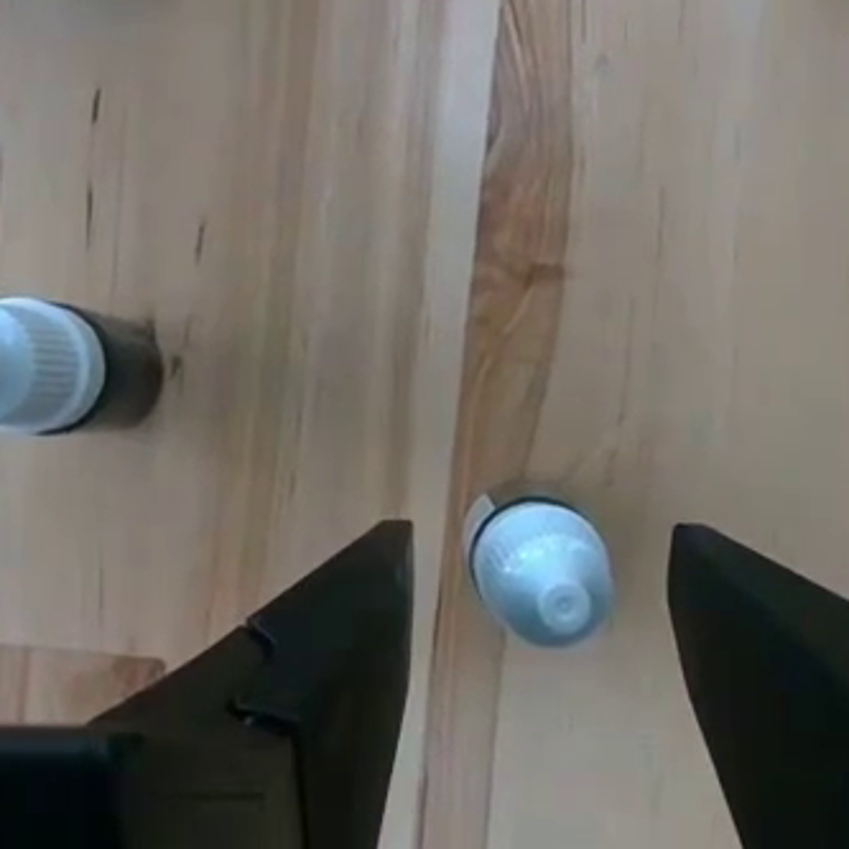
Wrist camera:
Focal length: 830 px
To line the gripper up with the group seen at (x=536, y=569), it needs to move 0.3 cm to the left.
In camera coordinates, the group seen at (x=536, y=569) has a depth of 9.8 cm.
